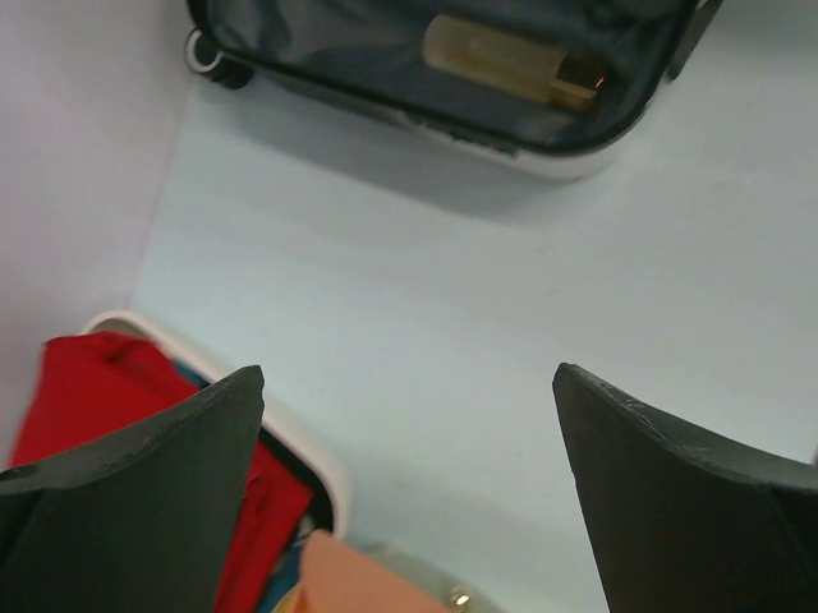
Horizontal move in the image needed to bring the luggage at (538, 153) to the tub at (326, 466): left.
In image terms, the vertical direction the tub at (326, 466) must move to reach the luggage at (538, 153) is up.
